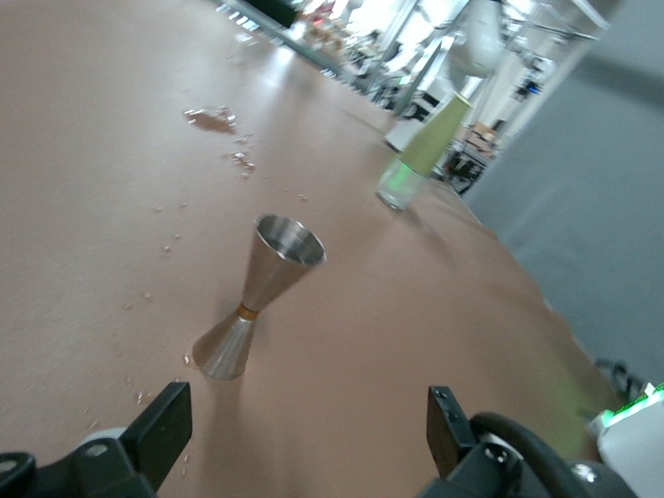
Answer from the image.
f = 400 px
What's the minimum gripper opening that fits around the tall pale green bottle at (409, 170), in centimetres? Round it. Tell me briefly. 6 cm, roughly.
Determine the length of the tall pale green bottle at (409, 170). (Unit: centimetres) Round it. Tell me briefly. Roughly 24 cm.
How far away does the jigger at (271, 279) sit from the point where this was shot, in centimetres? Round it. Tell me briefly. Approximately 24 cm.
